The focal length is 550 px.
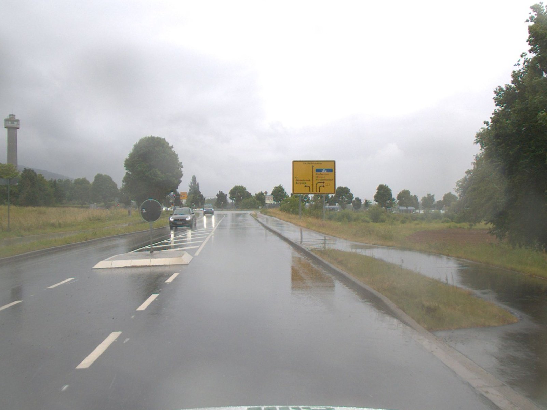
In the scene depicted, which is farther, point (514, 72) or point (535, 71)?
point (514, 72)

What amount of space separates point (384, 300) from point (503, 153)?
1577 cm

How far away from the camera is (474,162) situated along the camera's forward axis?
30.2 metres

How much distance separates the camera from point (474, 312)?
7.70m

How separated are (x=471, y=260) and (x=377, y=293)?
23.6 ft

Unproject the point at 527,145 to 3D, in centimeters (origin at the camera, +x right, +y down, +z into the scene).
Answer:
(1048, -234, 2298)

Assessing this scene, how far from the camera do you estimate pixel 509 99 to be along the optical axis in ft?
79.0

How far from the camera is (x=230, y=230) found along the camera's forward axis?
45.9m

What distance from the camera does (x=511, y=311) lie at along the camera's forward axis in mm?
7996

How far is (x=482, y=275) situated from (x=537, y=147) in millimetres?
8743

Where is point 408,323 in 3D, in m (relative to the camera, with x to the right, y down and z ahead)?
(1.84, 1.54, 7.56)

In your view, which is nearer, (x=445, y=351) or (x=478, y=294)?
(x=445, y=351)

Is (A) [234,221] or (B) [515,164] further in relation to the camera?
(A) [234,221]

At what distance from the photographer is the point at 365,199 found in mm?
45661

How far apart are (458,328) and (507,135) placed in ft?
56.3

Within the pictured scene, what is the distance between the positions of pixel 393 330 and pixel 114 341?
11.4ft

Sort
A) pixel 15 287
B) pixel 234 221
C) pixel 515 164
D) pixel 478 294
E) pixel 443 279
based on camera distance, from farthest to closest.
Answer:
pixel 234 221, pixel 515 164, pixel 15 287, pixel 443 279, pixel 478 294

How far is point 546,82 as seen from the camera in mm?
22239

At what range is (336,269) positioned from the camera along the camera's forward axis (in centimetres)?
1293

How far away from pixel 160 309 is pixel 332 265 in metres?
6.25

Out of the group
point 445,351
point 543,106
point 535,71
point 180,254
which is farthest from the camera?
point 535,71

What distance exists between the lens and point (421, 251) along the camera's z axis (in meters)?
18.2

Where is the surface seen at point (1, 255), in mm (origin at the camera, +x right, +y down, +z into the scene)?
(-8845, 1558, 17769)
